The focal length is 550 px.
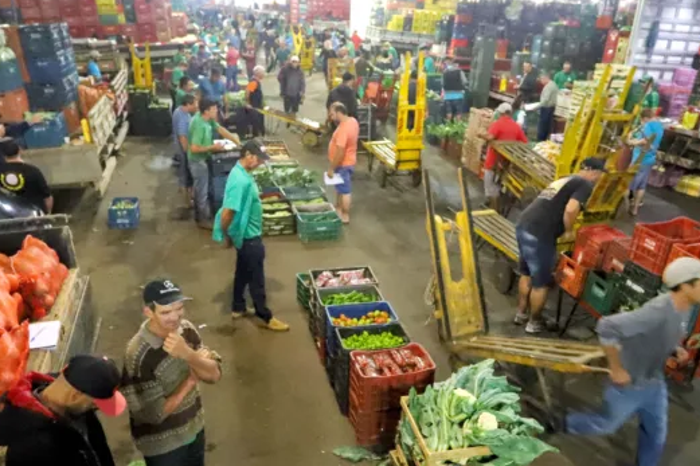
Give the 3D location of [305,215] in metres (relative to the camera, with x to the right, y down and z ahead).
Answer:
(-0.74, -0.26, 9.35)

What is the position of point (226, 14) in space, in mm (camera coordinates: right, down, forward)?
(-10177, -17853, 47618)

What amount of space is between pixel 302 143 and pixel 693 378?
11.1m

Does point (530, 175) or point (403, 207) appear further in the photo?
point (403, 207)

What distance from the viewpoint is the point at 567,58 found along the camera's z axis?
57.3 ft

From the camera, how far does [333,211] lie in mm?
9484

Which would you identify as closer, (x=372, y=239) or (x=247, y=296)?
(x=247, y=296)

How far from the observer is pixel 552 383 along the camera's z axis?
236 inches

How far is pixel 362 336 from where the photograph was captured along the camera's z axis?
5.41 m

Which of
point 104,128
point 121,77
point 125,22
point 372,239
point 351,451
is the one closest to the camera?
point 351,451

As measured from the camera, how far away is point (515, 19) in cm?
2112

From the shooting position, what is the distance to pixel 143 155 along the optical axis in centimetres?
1453

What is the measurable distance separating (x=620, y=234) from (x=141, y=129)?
13.8 m

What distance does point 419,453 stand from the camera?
389 centimetres

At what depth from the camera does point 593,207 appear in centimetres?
840

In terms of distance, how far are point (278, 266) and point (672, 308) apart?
5720 millimetres

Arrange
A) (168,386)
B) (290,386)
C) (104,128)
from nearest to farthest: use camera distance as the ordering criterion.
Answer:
(168,386) → (290,386) → (104,128)

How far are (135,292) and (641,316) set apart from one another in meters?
6.27

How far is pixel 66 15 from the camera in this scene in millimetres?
18576

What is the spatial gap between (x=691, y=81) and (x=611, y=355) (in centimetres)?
1428

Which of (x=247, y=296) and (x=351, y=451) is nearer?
(x=351, y=451)

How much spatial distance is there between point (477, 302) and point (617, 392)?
1.68m

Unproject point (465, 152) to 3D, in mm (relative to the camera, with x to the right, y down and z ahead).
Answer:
(2800, -1902, 13637)
